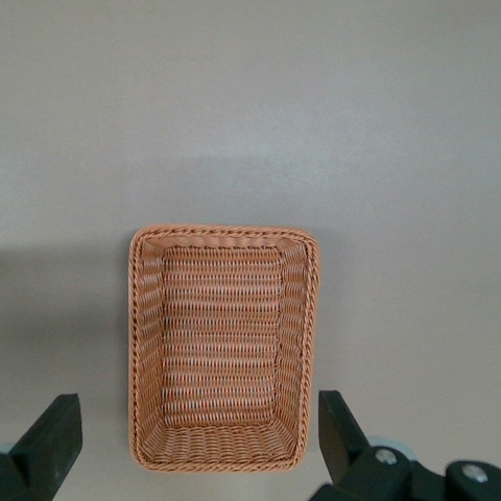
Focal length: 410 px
The z-distance from the camera to the basket located at 222,296 is 58 centimetres.
